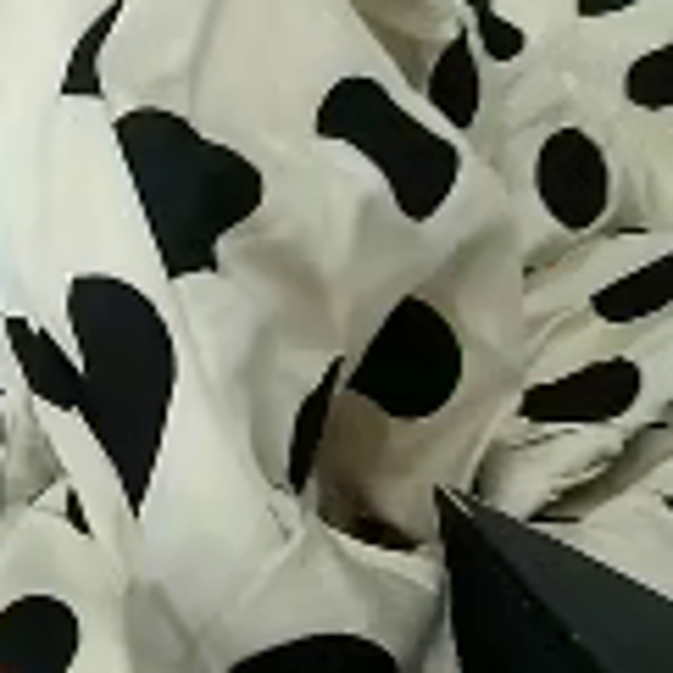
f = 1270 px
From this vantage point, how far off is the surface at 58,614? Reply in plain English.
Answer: 39.0 cm, roughly.
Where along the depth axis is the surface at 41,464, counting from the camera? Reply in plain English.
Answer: That's 43.1 cm.
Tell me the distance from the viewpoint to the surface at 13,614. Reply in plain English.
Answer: Maybe 39.5 cm.
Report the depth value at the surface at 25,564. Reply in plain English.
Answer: Maybe 40.2 cm.
